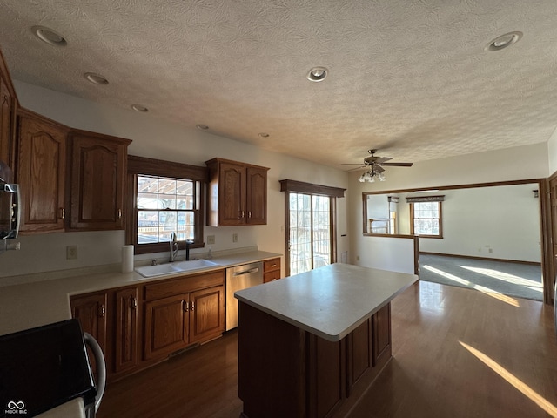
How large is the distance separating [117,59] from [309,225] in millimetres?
3944

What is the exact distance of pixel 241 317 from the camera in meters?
1.68

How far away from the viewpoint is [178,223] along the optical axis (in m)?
2.98

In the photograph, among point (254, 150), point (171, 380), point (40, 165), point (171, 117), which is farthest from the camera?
point (254, 150)

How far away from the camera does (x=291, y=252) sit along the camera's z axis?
4.40 m

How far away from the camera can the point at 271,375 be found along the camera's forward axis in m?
1.49

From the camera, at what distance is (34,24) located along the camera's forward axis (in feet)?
4.52

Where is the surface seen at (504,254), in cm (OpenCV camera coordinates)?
(694, 140, 698)

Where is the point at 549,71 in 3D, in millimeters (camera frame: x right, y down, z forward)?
(2202, -1113, 1847)

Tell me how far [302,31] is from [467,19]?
0.97m

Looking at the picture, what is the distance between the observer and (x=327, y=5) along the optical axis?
1.25 meters

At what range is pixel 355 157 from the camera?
4531 millimetres

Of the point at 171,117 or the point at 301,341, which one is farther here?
the point at 171,117

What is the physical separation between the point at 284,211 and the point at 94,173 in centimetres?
282

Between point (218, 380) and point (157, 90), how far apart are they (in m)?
2.73

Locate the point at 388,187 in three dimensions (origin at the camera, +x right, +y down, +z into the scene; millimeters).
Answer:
(2555, -495, 5277)

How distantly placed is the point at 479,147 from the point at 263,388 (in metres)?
4.85

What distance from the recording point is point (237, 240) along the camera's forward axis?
3.50 meters

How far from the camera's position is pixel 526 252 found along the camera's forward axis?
21.8 feet

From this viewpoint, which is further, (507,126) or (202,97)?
(507,126)

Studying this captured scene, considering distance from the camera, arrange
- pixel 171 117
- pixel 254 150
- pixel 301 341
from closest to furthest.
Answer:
pixel 301 341 < pixel 171 117 < pixel 254 150

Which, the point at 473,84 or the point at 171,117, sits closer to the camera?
the point at 473,84

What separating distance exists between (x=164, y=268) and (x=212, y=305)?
2.33 feet
